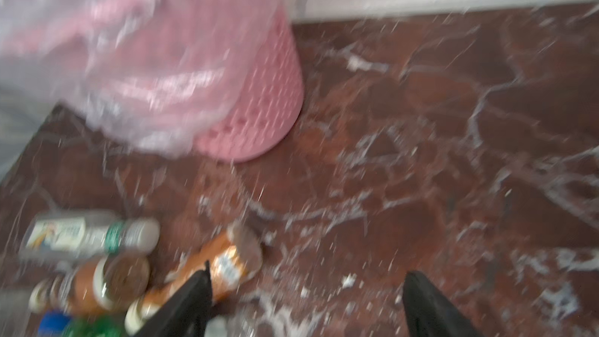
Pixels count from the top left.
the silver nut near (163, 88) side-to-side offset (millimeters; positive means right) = no silver nut visible
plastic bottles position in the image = (89, 284)
